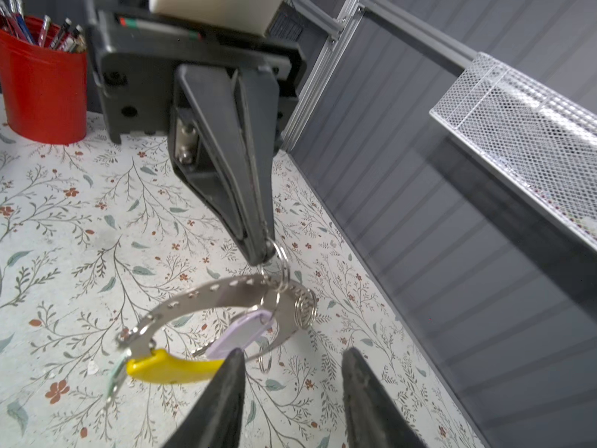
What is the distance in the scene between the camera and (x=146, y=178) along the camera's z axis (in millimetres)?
497

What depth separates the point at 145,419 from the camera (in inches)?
10.89

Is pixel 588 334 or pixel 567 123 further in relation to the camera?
pixel 588 334

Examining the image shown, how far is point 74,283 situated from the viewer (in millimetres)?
323

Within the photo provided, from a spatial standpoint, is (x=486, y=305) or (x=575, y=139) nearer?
(x=575, y=139)

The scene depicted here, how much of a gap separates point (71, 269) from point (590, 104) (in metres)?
0.800

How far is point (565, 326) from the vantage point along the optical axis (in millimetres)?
431

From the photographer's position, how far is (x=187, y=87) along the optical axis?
0.099 metres

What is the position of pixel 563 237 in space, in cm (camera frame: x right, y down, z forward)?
(44.4, 2.1, 42.7)

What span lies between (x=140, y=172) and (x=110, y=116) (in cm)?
45.3

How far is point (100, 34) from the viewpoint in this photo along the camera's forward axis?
0.088 metres

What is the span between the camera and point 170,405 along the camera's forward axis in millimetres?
295

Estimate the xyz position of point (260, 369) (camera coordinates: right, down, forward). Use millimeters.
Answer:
(-57, 198, 371)

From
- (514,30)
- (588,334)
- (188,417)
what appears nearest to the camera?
(188,417)

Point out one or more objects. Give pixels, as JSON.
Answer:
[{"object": "keyring", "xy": [190, 303]}]

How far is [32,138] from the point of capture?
1.385 ft

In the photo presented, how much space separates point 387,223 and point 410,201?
80mm

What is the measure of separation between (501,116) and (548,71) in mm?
135
